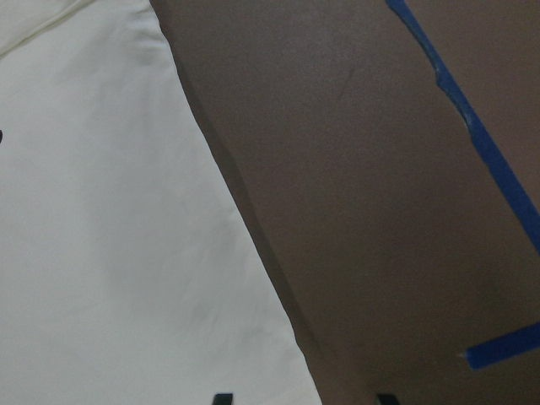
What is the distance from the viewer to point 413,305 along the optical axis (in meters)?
0.202

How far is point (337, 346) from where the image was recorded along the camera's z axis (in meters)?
0.206

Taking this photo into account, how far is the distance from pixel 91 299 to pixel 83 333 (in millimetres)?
21

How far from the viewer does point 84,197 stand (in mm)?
270

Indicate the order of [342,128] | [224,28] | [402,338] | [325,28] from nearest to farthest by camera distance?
[402,338], [342,128], [325,28], [224,28]

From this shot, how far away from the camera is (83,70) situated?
0.989 feet

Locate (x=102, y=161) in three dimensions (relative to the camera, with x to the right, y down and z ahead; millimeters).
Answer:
(-118, -28, 274)

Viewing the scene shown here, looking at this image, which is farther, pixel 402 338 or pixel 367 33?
pixel 367 33

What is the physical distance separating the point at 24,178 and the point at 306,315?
0.751 feet

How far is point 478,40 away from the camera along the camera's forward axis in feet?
0.751

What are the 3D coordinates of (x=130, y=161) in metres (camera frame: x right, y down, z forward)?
(-0.097, -0.027, 0.268)

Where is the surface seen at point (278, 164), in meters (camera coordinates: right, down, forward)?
(0.004, -0.022, 0.241)

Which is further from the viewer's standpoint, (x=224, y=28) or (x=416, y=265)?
(x=224, y=28)

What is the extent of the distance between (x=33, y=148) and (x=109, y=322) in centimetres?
14.8

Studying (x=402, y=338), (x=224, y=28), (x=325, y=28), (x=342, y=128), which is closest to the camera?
(x=402, y=338)

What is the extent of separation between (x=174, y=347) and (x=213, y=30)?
0.215 m

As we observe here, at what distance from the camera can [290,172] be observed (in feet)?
0.780

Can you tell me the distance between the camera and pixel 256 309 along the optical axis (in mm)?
220

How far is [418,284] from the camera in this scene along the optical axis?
0.668ft

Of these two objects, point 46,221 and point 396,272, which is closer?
point 396,272

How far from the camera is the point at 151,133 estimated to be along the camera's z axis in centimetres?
27.0

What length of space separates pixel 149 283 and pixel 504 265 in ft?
0.650

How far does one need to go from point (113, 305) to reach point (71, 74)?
18.4 centimetres
